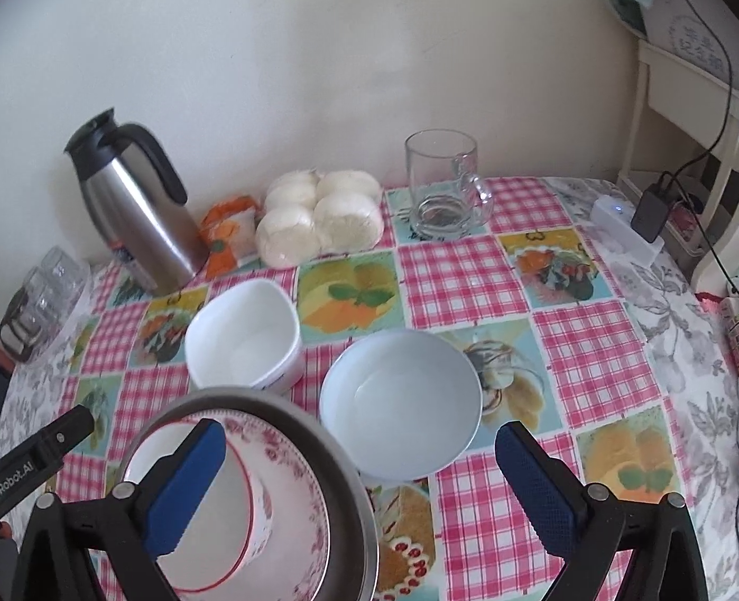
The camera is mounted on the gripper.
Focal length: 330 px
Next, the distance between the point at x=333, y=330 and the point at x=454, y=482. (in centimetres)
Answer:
18.6 cm.
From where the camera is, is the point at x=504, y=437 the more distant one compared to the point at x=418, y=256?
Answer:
No.
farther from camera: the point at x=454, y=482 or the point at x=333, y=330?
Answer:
The point at x=333, y=330.
